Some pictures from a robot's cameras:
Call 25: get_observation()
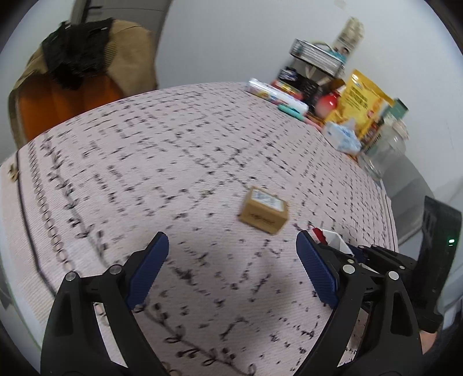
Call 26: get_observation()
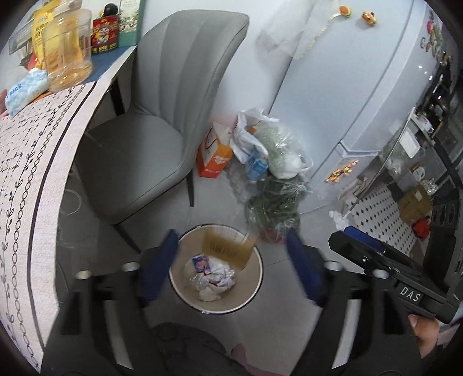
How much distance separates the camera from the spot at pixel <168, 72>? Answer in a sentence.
The camera's distance to the spot at pixel <168, 72> comes out to 52.3 cm.
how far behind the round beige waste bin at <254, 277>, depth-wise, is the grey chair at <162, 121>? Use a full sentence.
The grey chair at <162, 121> sits deeper in the scene than the round beige waste bin at <254, 277>, by 19.4 cm.
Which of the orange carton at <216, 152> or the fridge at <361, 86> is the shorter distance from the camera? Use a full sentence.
In the comparison between the orange carton at <216, 152> and the fridge at <361, 86>, the closer to the camera is the fridge.
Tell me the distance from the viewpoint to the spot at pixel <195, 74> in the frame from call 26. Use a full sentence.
The spot at pixel <195, 74> in the frame from call 26 sits 43.3 cm from the camera.
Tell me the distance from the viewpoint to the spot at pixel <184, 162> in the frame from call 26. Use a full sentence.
The camera sees the spot at pixel <184, 162> in the frame from call 26 at a depth of 54.2 cm.
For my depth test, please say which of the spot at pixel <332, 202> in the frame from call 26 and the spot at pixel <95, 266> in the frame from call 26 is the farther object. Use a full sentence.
Comparing how far the spot at pixel <332, 202> in the frame from call 26 and the spot at pixel <95, 266> in the frame from call 26 are from the camera, the farther is the spot at pixel <332, 202> in the frame from call 26.
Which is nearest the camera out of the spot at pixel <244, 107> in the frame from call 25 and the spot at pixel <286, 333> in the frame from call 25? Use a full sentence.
Of the two, the spot at pixel <244, 107> in the frame from call 25 and the spot at pixel <286, 333> in the frame from call 25, the one nearest the camera is the spot at pixel <286, 333> in the frame from call 25.
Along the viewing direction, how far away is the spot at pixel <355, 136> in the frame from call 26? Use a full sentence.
Along the camera's viewing axis, the spot at pixel <355, 136> in the frame from call 26 is 53.8 cm out.
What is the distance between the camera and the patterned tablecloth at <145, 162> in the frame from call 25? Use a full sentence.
The distance between the lens and the patterned tablecloth at <145, 162> in the frame from call 25 is 19.2 cm.
